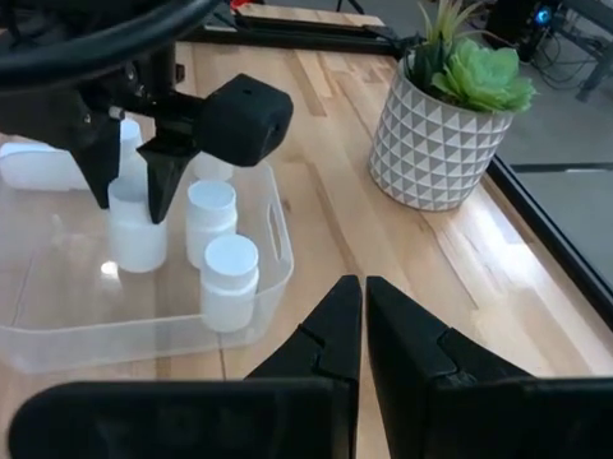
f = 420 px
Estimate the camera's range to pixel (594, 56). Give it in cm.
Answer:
That's 304.5 cm.
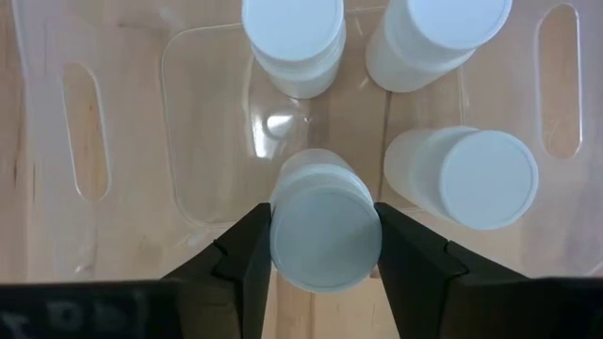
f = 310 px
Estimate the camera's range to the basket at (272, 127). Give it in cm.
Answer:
That's 18.5 cm.
